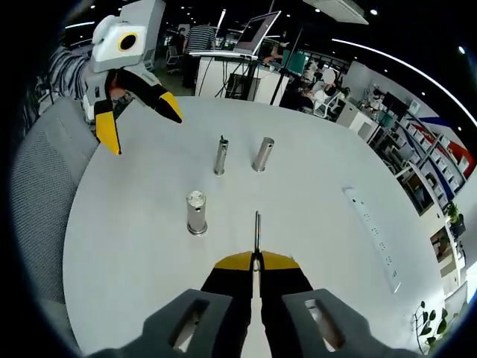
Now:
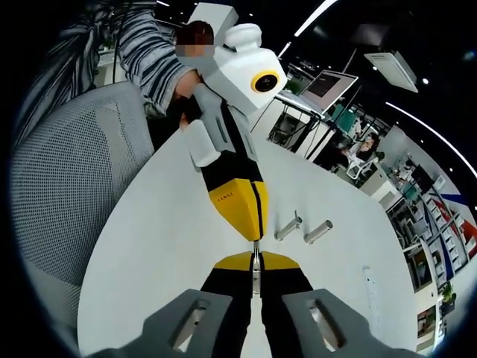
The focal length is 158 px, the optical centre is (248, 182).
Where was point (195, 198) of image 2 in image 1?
[131, 163]
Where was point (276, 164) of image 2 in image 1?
[214, 112]
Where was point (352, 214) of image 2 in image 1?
[315, 139]
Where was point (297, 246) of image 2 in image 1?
[244, 176]
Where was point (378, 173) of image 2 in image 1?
[348, 107]
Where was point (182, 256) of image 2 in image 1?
[123, 215]
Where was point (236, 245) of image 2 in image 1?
[171, 190]
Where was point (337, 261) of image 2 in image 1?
[304, 184]
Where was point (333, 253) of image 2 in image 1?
[296, 177]
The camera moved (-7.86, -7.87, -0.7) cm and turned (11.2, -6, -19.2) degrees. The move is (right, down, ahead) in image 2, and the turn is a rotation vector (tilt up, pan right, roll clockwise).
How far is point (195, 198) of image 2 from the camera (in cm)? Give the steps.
In image 1: (131, 163)
Lens distortion: too large to triangulate
Depth by eye ~ 26.1 cm
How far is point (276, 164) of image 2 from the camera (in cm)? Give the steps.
In image 1: (214, 112)
Lens distortion: too large to triangulate
Depth by eye ~ 46.2 cm
